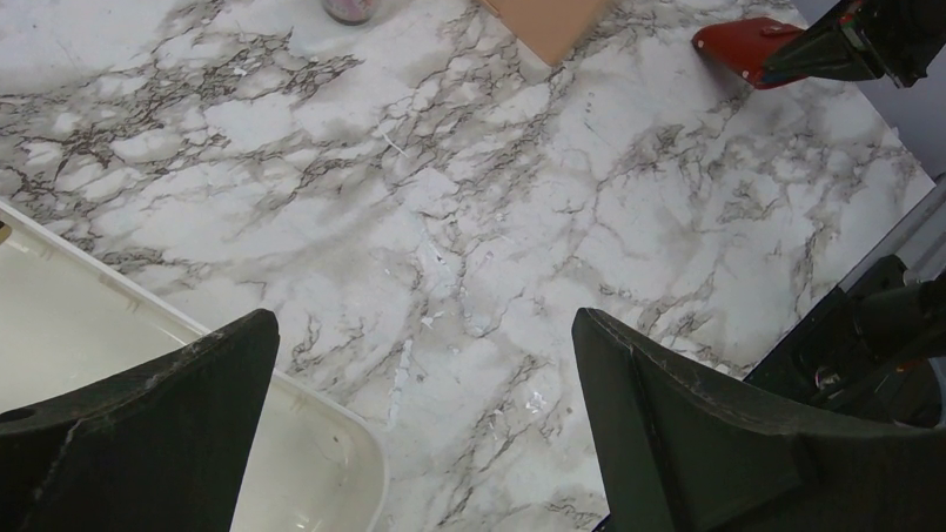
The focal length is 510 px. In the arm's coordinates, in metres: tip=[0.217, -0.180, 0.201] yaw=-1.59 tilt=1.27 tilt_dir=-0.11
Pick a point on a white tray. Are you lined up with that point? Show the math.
White tray: at (58, 323)
Spot straight below the gripper: (350, 396)
Offset right in the picture ~ -0.162 m
Offset up in the picture ~ 0.032 m
Picture right, in the arm's axes = (cos(yaw), sin(yaw)) = (cos(-1.59), sin(-1.59)) = (-0.019, -1.000)
Picture up, in the arm's axes = (-sin(yaw), cos(yaw)) = (1.000, -0.019)
Move = offset right * picture right + offset up * picture up = -0.162 * (-0.019, -1.000) + 0.032 * (1.000, -0.019) = (0.035, 0.161) m
Target = tip + move = (0.217, -0.180) + (0.035, 0.161) = (0.252, -0.019) m
Length of the move = sqrt(0.035**2 + 0.161**2) = 0.165 m
Lined up (within 0.02 m)? 0.165 >= 0.02, so no
